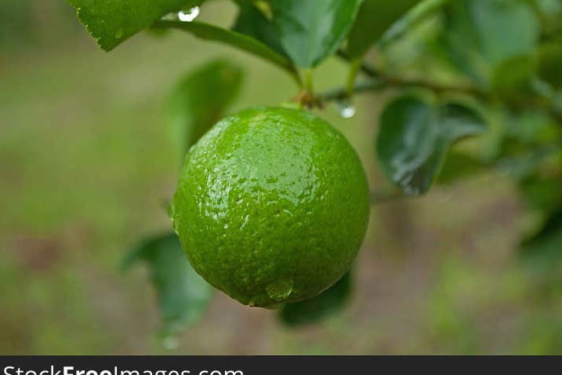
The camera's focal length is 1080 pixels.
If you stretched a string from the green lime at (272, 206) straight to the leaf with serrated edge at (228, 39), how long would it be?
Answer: ~6 centimeters
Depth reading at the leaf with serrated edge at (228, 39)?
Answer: ~28 centimeters
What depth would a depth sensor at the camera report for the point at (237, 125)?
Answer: ~26 centimeters
